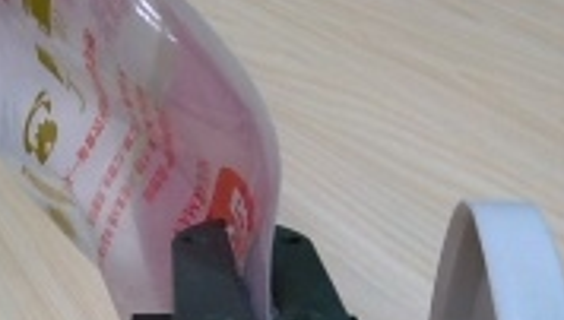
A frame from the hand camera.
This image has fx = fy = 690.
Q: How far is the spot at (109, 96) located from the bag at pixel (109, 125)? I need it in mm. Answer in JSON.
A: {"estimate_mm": 7}
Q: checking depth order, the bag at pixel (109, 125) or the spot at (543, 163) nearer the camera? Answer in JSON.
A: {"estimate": "bag at pixel (109, 125)"}
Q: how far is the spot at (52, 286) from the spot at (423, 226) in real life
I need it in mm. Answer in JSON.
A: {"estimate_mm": 202}
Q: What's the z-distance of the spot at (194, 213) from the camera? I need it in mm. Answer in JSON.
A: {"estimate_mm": 122}
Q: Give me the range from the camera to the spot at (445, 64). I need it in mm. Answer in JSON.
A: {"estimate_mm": 477}
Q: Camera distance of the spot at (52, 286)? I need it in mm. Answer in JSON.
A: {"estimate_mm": 364}
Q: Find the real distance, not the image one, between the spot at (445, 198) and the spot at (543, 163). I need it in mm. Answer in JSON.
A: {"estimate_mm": 58}
